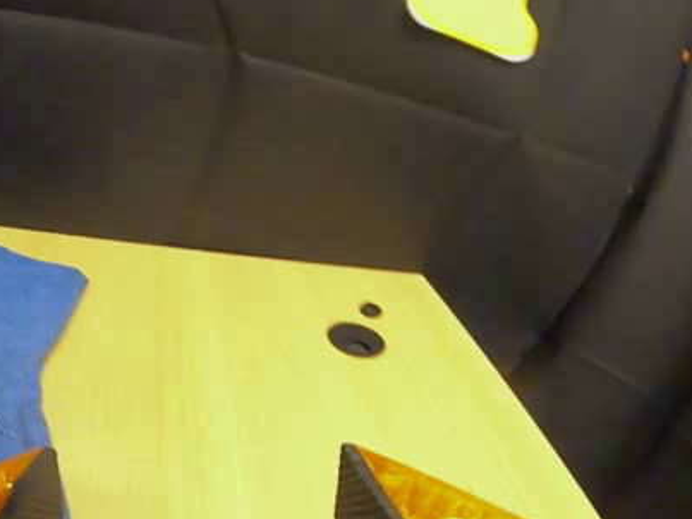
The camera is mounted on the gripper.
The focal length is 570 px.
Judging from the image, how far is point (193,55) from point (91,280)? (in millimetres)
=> Point (91,280) lies at a distance from point (193,55) of about 233 millimetres.
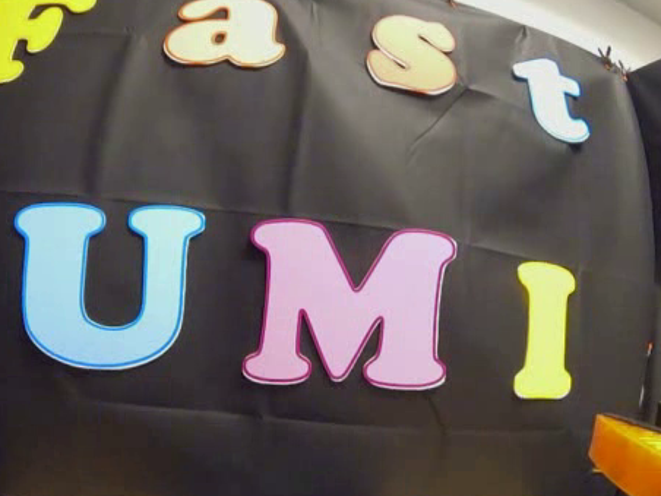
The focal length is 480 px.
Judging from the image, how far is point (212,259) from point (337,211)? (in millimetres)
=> Point (337,211) lies at a distance from point (212,259) of about 224 millimetres.
